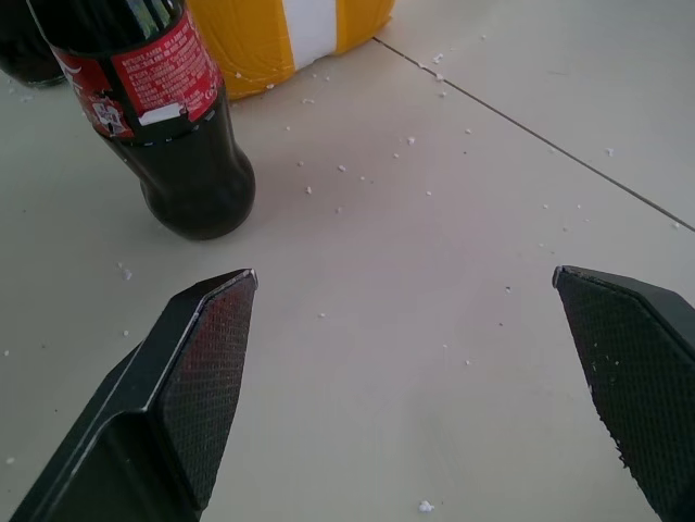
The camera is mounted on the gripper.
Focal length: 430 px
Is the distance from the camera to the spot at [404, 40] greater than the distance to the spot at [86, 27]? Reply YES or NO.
YES

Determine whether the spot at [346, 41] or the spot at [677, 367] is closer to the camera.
the spot at [677, 367]

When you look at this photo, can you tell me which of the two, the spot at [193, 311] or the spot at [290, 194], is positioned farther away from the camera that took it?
the spot at [290, 194]

